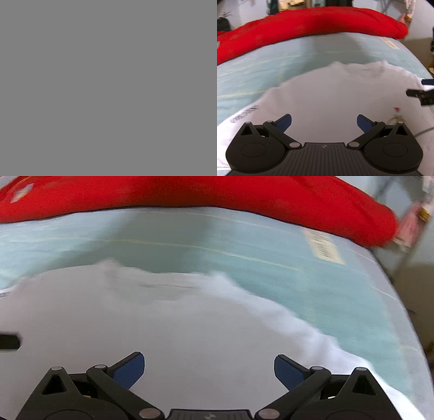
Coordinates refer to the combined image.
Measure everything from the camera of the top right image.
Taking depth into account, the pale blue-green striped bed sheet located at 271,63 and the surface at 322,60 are 175 millimetres apart.
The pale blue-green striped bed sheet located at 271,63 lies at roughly 303 millimetres from the camera.
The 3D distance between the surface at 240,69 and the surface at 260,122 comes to 287 millimetres.
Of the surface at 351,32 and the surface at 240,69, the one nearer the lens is the surface at 240,69.
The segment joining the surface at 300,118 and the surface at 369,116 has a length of 132 millimetres.
